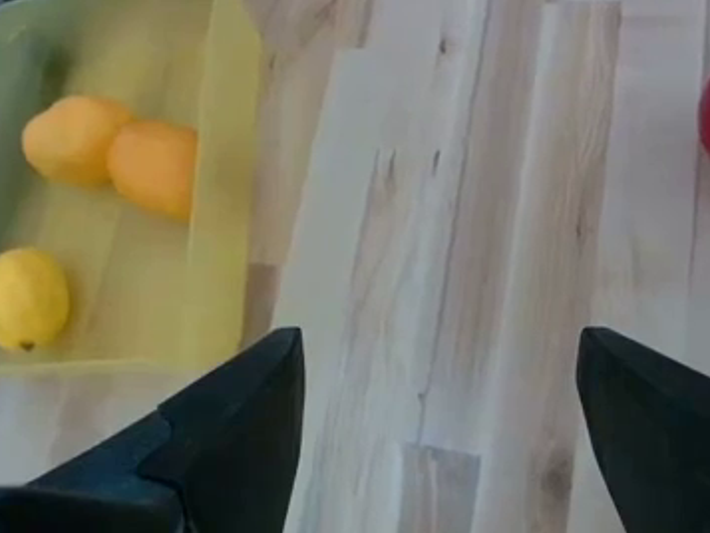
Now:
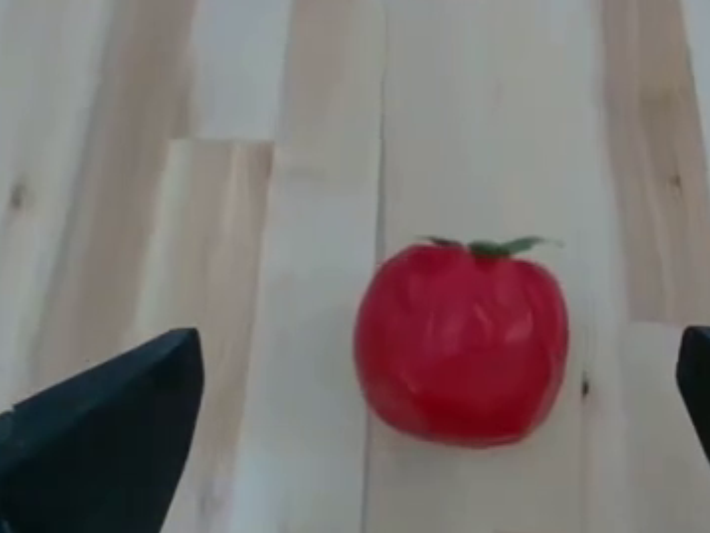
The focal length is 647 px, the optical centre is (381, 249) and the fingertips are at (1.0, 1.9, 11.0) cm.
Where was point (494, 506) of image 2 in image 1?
out of view
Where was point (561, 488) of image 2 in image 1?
out of view
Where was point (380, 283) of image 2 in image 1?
out of view
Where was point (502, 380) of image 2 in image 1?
out of view
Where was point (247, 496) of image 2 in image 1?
[609, 225]
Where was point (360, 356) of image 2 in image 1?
[705, 116]
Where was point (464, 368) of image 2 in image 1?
out of view
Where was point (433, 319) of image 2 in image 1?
out of view
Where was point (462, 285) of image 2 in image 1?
out of view
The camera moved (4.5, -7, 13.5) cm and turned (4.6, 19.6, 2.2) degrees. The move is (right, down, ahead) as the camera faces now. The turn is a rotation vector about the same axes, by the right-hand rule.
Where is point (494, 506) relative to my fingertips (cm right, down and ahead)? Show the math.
In image 1: out of view, so can't triangulate
Depth by eye ≈ 21.5 cm
Right of the camera = (x − centre x) × depth / focal length = (494 − 381) × 21.5 / 647 = 3.8 cm
Down from the camera = (y − centre y) × depth / focal length = (506 − 249) × 21.5 / 647 = 8.5 cm
From the fingertips = (right, down, depth) − fingertips = (3.8, 8.5, 21.5) − (1.0, 1.9, 11.0) = (2.8, 6.6, 10.5) cm
If I closed now, would that point be between the fingertips? no
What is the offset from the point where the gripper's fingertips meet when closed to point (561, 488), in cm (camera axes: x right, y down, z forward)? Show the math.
In image 1: out of view, so can't triangulate
Depth by eye ≈ 21.6 cm
Right of the camera = (x − centre x) × depth / focal length = (561 − 381) × 21.6 / 647 = 6.0 cm
Down from the camera = (y − centre y) × depth / focal length = (488 − 249) × 21.6 / 647 = 8.0 cm
From the fingertips = (right, down, depth) − fingertips = (6.0, 8.0, 21.6) − (1.0, 1.9, 11.0) = (5.0, 6.1, 10.6) cm
If I closed now, would that point be between the fingertips? no
